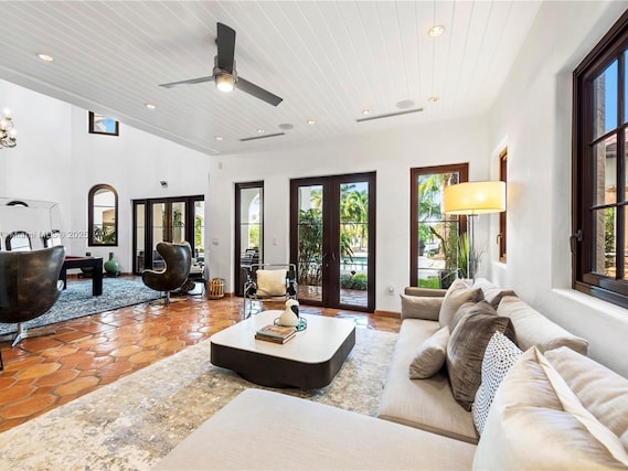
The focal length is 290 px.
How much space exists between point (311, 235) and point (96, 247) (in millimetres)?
7004

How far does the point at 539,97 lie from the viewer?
222 centimetres

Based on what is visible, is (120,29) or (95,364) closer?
(120,29)

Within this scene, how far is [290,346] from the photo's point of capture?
8.00 feet

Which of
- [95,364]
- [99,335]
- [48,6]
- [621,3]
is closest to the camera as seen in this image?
[621,3]

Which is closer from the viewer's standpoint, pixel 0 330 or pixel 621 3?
pixel 621 3

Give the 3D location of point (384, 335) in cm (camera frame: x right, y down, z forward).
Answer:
(87, 125, 368)

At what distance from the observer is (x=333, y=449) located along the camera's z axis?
109 centimetres

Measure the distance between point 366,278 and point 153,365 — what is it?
129 inches

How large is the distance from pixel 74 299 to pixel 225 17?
555 cm

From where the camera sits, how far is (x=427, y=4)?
2.10 metres

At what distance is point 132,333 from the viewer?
3554 millimetres

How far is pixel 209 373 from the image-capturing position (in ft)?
8.52

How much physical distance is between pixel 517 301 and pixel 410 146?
303 centimetres

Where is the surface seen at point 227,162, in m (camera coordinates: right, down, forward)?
(-1.79, -1.50, 5.92)

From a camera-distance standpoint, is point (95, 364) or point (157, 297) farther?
point (157, 297)

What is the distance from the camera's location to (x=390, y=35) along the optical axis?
2.43 metres

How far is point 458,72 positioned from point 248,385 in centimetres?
357

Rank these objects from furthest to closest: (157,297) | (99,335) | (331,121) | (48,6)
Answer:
(157,297) > (331,121) > (99,335) > (48,6)

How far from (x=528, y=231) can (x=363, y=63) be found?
2.06m

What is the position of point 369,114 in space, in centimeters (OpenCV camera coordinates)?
(74, -167, 405)

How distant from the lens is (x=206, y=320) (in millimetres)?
4223

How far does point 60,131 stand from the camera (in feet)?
25.2
